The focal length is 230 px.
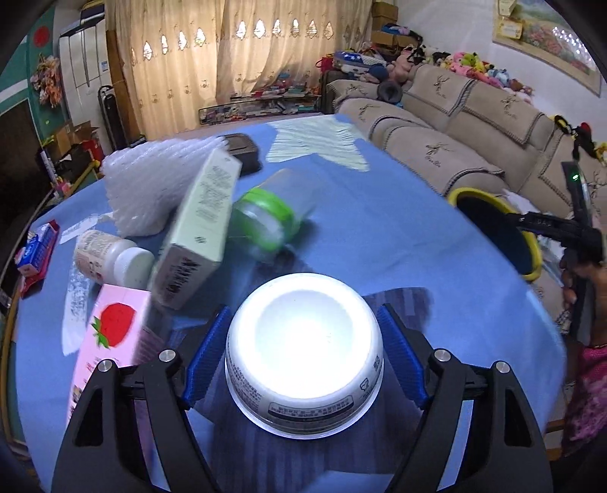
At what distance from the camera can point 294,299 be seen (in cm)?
10.2

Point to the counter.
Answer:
[379, 235]

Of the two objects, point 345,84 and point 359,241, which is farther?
point 345,84

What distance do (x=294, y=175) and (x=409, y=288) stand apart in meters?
0.140

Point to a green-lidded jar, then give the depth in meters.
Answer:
(269, 220), 0.168 meters

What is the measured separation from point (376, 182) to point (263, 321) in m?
0.249

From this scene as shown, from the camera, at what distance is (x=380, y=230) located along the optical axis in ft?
0.737

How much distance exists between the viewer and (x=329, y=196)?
0.848 feet

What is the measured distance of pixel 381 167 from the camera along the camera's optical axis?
0.313 metres

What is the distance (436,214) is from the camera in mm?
248

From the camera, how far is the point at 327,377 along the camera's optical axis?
0.267 ft

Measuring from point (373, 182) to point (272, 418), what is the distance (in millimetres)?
278

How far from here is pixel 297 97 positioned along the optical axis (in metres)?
2.059

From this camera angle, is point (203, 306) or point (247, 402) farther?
point (203, 306)

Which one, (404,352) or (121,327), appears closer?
(404,352)

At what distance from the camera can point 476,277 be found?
18.8 centimetres

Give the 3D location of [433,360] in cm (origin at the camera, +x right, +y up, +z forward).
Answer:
(4.6, -3.9, 6.6)

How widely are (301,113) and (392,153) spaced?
1.268 meters

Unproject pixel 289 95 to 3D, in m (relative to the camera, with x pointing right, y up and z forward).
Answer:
(-0.127, 1.595, 2.027)

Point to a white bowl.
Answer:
(304, 353)

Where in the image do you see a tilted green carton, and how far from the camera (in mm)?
(201,224), 124 mm
